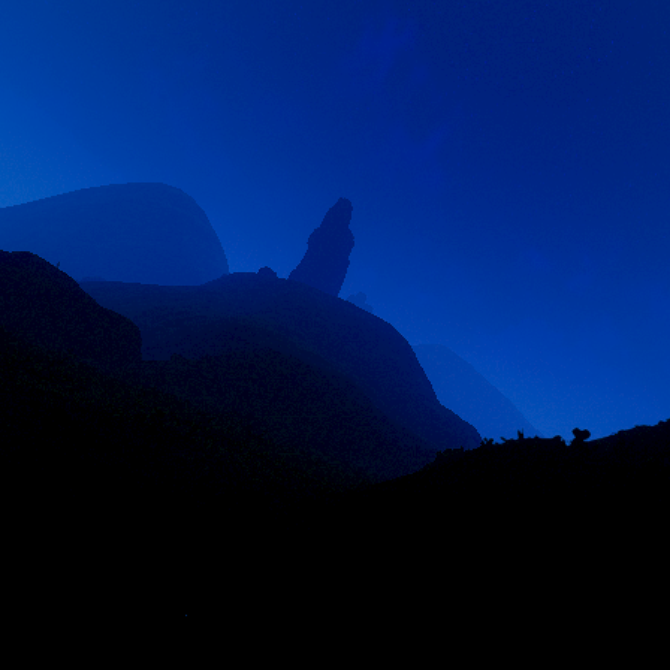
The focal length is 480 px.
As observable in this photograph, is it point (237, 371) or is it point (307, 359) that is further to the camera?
point (307, 359)

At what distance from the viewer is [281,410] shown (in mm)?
35188

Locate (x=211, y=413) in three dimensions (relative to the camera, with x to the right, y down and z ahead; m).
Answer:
(-6.39, 4.09, 26.04)

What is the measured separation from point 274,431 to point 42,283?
57.3 feet

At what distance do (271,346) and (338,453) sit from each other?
18132 millimetres

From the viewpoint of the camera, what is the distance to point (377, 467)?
36632mm

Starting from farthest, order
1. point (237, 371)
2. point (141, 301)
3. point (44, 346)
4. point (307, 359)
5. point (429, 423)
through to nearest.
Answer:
1. point (141, 301)
2. point (429, 423)
3. point (307, 359)
4. point (237, 371)
5. point (44, 346)

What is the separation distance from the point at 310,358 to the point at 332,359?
8.69 m

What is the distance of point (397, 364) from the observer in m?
76.6

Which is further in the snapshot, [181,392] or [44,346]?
[181,392]

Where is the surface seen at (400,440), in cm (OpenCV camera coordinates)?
(611, 987, 4471)

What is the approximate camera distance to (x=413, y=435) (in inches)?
2046

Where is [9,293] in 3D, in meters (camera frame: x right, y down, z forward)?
(-19.35, -2.50, 31.00)

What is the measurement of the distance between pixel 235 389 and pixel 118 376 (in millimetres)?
9184

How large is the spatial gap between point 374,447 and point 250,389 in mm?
11066

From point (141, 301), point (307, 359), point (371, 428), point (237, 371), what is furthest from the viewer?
point (141, 301)

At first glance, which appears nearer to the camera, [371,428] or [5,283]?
[5,283]

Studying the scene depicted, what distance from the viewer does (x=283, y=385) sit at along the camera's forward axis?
3867cm

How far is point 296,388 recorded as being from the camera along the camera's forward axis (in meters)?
39.6

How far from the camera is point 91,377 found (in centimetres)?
1896

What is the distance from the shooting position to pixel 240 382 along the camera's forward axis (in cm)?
3615

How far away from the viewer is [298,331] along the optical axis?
2615 inches

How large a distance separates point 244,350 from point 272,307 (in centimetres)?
3109
